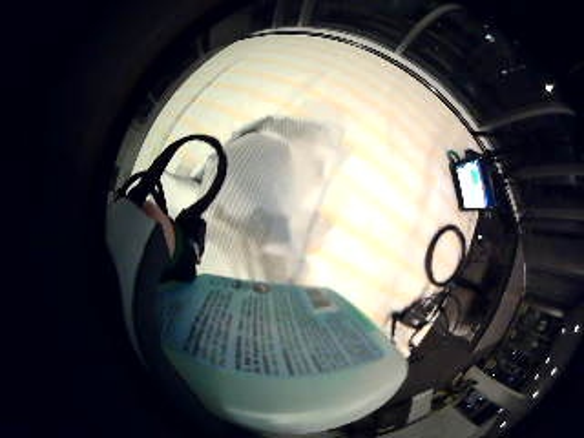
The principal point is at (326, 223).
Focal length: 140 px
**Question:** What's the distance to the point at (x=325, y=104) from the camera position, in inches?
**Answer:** 8.3 inches.

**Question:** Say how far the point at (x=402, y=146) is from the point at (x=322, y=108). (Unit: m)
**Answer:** 0.178 metres.

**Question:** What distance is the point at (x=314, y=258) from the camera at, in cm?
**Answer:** 23.2 centimetres.

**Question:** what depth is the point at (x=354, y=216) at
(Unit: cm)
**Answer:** 23.6 centimetres.

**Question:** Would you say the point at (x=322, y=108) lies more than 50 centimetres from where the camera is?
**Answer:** No.

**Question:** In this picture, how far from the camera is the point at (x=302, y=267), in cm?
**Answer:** 23.0 centimetres.

